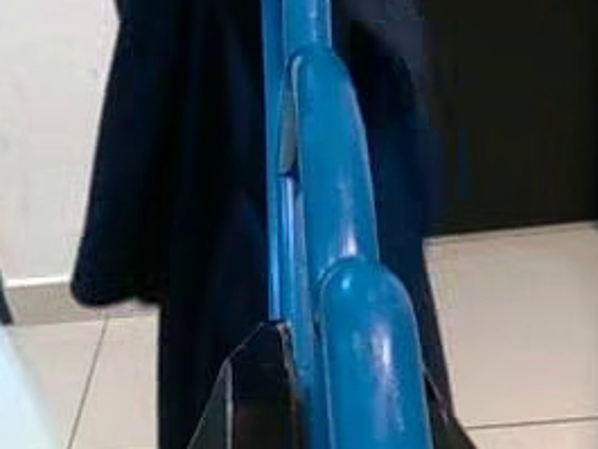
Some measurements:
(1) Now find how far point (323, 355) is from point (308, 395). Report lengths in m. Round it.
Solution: It's about 0.01 m.
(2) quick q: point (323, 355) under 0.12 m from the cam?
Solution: yes
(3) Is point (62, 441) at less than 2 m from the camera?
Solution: yes
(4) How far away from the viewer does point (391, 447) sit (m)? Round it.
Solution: Looks like 0.07 m.
